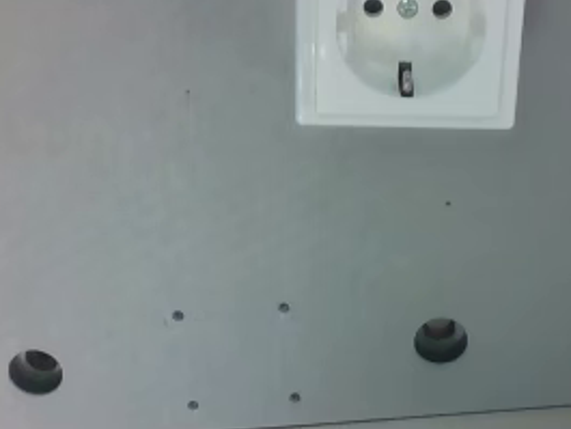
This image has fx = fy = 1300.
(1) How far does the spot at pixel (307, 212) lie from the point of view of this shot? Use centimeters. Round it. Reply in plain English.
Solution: The estimated depth of the spot at pixel (307, 212) from the camera is 43 cm.
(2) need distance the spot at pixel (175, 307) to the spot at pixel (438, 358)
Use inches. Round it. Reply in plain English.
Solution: From the spot at pixel (175, 307) to the spot at pixel (438, 358) it is 4 in.
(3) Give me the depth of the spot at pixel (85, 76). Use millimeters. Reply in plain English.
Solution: In camera coordinates, the spot at pixel (85, 76) has a depth of 410 mm.
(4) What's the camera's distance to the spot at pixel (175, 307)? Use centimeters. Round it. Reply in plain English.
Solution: In camera coordinates, the spot at pixel (175, 307) has a depth of 44 cm.
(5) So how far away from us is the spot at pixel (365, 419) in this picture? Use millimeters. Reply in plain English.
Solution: In camera coordinates, the spot at pixel (365, 419) has a depth of 457 mm.
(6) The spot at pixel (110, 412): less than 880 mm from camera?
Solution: yes
